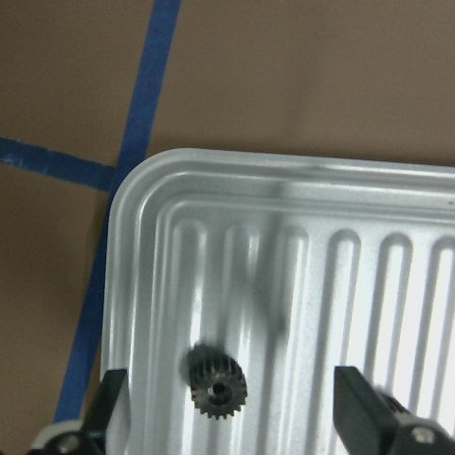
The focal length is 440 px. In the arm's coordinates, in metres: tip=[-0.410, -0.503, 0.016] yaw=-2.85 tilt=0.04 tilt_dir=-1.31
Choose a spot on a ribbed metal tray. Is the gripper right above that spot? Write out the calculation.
Ribbed metal tray: pixel (303, 264)
Going straight down, the gripper lands at: (229, 383)
Gap right in the image ~ 0.031 m
Gap up in the image ~ 0.043 m
Image right, in the arm's axes = (cos(yaw), sin(yaw)) = (cos(-2.85), sin(-2.85)) = (-0.958, -0.287)
Image up, in the arm's axes = (-sin(yaw), cos(yaw)) = (0.287, -0.958)
Move = gap right * image right + gap up * image up = 0.031 * (-0.958, -0.287) + 0.043 * (0.287, -0.958) = (-0.017, -0.050) m
Goal = tip + move = (-0.410, -0.503) + (-0.017, -0.050) = (-0.427, -0.553) m
Distance to move = sqrt((-0.017)**2 + (-0.050)**2) = 0.053 m
Lined up (within 0.02 m)? 0.053 >= 0.02, so no
